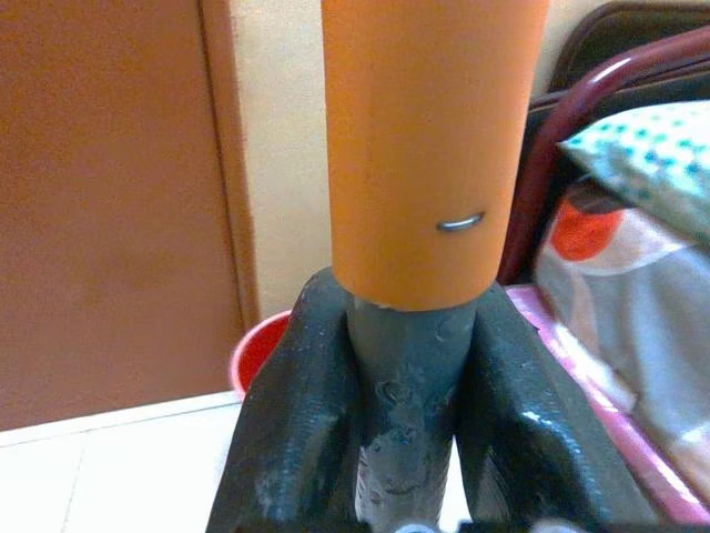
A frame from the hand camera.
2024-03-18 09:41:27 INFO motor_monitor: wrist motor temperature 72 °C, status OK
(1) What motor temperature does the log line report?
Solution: The log line reports a wrist motor temperature of 72 °C.
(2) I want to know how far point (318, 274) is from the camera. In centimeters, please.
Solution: about 8.3cm
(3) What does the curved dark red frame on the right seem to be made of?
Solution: It seems to be made of painted metal tubing.
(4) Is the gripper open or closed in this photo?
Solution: The gripper looks closed around a cylindrical object.
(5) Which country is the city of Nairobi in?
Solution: Nairobi is in Kenya.
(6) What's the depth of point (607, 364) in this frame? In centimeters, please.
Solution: about 64.6cm
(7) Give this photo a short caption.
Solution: Orange and grey cylinder indoors
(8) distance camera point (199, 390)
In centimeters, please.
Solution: about 93.2cm
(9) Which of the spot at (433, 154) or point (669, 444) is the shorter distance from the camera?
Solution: the spot at (433, 154)
